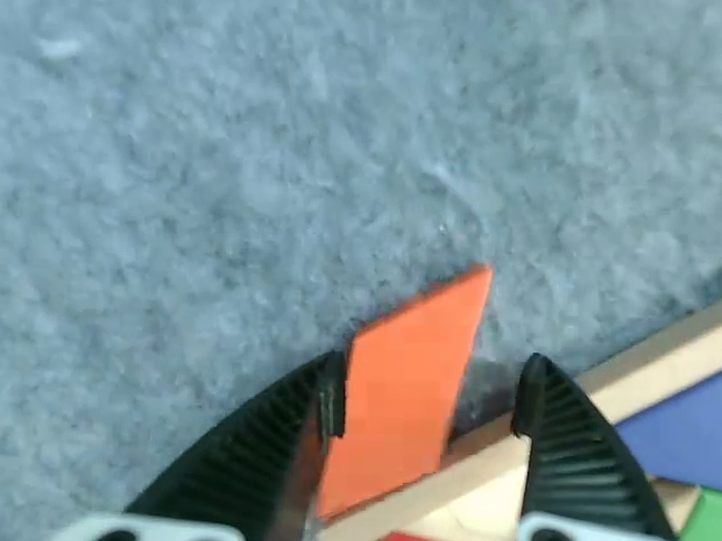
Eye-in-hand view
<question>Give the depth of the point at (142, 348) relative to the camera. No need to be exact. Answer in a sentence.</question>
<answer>I'd estimate 13 cm.</answer>
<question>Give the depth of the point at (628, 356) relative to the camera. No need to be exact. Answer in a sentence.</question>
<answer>I'd estimate 12 cm.</answer>
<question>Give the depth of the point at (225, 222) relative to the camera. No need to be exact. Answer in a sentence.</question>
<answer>I'd estimate 12 cm.</answer>
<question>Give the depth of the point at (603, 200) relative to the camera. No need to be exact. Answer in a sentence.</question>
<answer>I'd estimate 11 cm.</answer>
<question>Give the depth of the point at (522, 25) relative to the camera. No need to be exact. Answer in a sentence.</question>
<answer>I'd estimate 10 cm.</answer>
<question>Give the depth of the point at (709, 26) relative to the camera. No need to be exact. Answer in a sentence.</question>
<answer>I'd estimate 10 cm.</answer>
